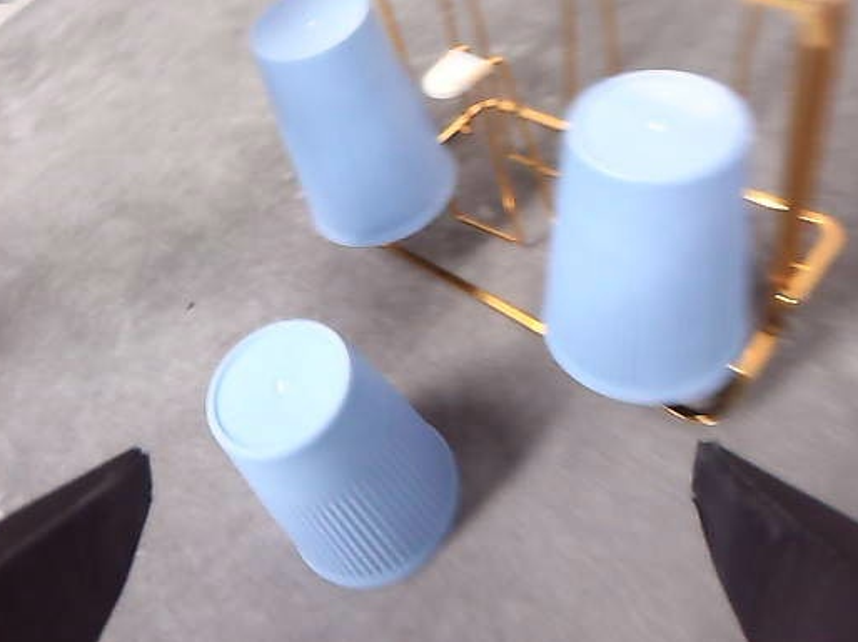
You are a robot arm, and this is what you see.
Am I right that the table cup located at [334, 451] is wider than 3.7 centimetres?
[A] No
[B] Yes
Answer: [B]
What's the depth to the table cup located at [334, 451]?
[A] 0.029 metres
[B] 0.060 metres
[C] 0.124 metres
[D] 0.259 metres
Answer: [D]
